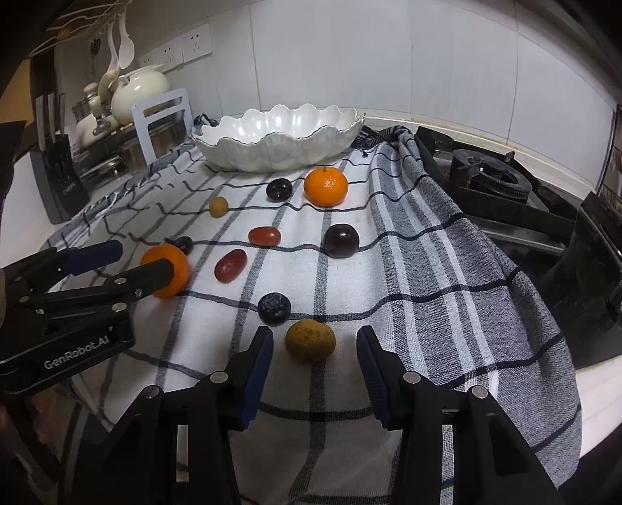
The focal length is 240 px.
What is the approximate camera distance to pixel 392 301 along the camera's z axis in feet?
0.47

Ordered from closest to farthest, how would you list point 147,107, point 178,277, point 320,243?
1. point 178,277
2. point 320,243
3. point 147,107

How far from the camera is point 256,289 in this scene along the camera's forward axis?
17.1cm

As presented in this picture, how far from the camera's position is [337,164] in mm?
311

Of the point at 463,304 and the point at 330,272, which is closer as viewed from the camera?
the point at 463,304

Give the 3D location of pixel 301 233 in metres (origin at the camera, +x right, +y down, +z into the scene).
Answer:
(-0.012, -0.030, 0.211)

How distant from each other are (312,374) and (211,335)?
7.1 centimetres

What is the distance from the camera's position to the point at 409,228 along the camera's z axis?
20.2cm

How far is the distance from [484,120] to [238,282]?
1.901ft

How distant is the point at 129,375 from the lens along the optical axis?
11.8 cm

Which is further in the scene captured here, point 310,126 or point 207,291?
point 310,126

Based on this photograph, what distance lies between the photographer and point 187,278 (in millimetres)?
172

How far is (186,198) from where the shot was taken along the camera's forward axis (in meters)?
0.29

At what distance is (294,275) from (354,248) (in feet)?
0.17

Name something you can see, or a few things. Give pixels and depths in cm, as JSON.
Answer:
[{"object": "small brown fruit", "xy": [310, 341], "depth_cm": 11.9}, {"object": "dark plum", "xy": [341, 241], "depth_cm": 17.9}, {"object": "blueberry", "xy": [274, 308], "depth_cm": 14.6}]

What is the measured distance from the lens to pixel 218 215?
0.787 feet

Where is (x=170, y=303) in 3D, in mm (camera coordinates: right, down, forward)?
(-115, 29, 165)

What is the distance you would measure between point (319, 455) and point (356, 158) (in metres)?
0.37
